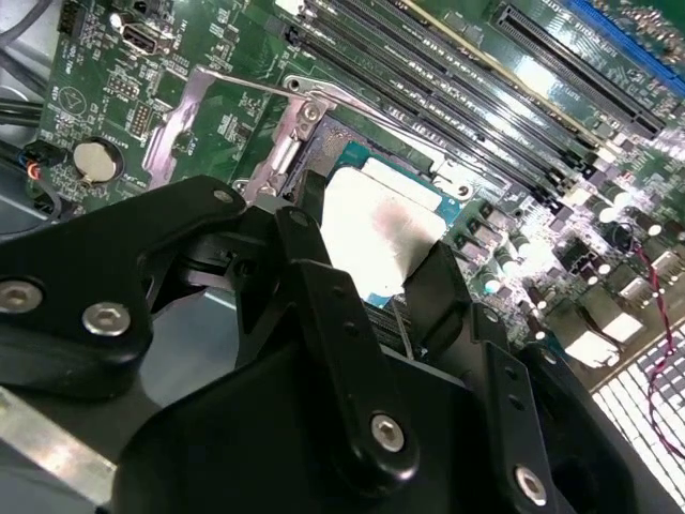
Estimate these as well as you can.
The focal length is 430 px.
**how far between the spot at column 575, row 223 and the spot at column 408, row 55
(a) 25 cm
(b) 12 cm**
(b) 12 cm

**how far between the spot at column 547, row 479 and the spot at column 382, row 60
(a) 10 cm
(b) 16 cm**
(b) 16 cm

**how far between the spot at column 588, row 344 and the spot at column 564, row 429
(a) 9 cm
(b) 3 cm
(c) 14 cm
(d) 5 cm**
(c) 14 cm

**Estimate the distance from the camera to the spot at column 547, row 479.
(a) 7 cm
(b) 13 cm**
(a) 7 cm

**Tell me how far into the scene the spot at column 252, row 145 sits, measured from the camera.
(a) 20 cm
(b) 12 cm
(c) 33 cm
(d) 55 cm**
(a) 20 cm

**The spot at column 408, row 55 is how far from the camera?
(a) 31 cm
(b) 18 cm
(c) 10 cm**
(b) 18 cm

